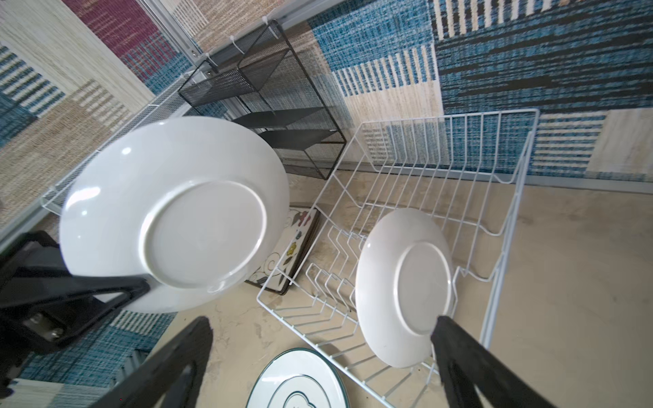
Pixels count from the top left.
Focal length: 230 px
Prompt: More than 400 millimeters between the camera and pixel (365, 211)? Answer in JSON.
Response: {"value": true}

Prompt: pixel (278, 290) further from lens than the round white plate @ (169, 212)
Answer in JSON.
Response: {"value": true}

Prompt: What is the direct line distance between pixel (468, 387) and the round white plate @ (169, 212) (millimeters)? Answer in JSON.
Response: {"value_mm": 211}

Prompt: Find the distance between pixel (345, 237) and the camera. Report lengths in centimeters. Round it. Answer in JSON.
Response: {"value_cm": 54}

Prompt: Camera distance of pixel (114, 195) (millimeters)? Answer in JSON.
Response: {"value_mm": 164}

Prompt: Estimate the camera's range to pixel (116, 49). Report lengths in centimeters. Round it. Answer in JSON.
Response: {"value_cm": 57}

